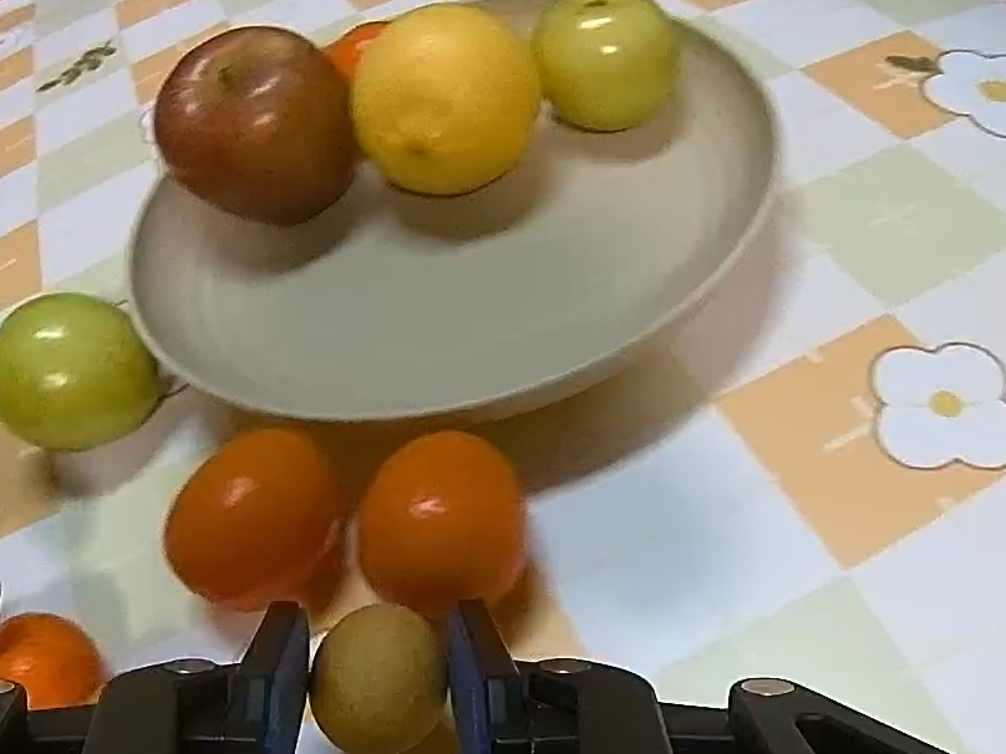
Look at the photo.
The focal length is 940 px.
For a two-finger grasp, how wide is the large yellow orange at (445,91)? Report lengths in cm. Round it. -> 5 centimetres
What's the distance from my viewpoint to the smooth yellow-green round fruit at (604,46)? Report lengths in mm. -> 257 millimetres
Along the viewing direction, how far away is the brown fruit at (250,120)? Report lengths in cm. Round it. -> 26 centimetres
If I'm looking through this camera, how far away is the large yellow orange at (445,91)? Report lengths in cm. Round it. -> 24 centimetres
